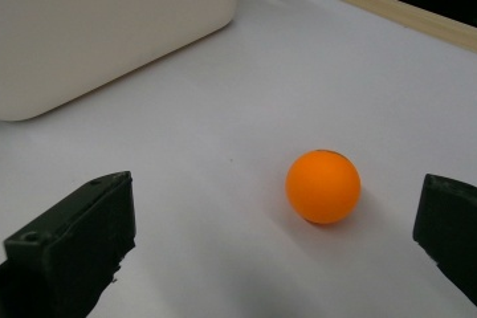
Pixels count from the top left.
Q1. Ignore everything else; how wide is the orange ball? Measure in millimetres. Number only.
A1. 38

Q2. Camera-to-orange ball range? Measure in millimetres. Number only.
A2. 145

